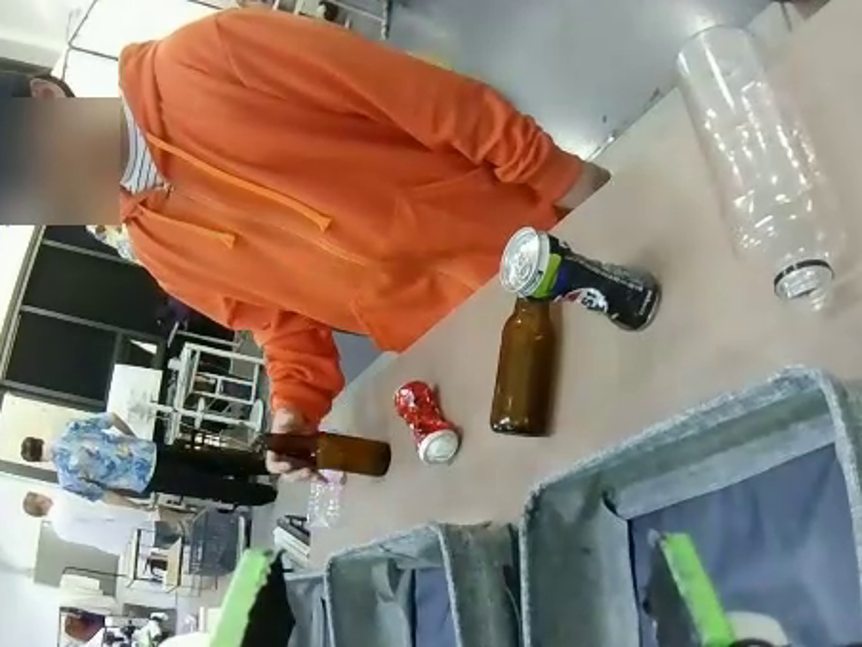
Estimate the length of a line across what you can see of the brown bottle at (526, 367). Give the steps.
Real size: about 5.5 cm
Edges: (499, 364), (554, 370)
Size in the image = sqrt((554 - 499)^2 + (370 - 364)^2) = 55 px
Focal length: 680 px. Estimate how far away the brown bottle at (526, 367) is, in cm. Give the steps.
Distance = focal length * real size / size in the image = 680 * 5.5 / 55 = 68.0 cm
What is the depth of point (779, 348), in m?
0.449
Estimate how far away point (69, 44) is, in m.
4.653
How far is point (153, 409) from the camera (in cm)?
544.1
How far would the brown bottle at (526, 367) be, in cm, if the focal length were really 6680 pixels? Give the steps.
Distance = focal length * real size / size in the image = 6680 * 5.5 / 55 = 668.0 cm
